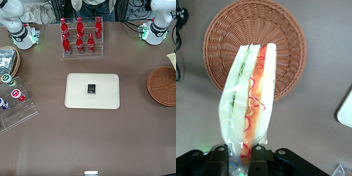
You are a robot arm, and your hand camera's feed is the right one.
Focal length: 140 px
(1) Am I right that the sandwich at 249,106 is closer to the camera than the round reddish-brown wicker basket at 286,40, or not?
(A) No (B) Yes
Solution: B
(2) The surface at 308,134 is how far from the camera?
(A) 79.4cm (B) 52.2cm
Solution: B
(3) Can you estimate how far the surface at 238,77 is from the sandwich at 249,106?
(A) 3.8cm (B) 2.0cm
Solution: A
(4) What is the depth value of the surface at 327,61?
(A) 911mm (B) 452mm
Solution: B
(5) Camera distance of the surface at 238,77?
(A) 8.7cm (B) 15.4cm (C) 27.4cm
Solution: B
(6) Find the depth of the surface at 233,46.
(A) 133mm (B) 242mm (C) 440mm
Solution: C
